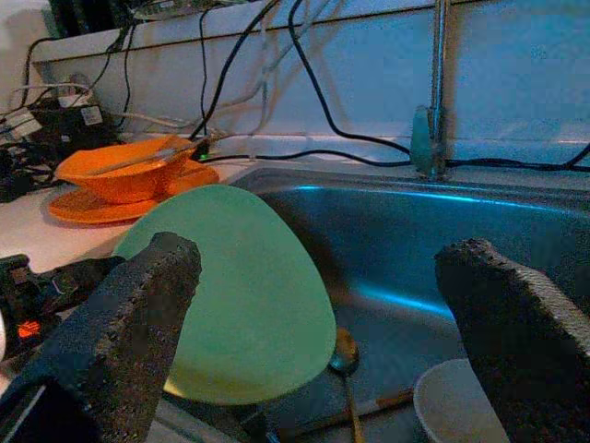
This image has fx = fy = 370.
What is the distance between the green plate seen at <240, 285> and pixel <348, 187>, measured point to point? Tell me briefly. Roughly 0.195 meters.
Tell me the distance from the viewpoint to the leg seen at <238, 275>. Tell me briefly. The camera can't see the leg from here.
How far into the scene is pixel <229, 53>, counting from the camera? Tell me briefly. I'd say 0.566 meters.
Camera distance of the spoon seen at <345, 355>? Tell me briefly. Maybe 0.429 meters.
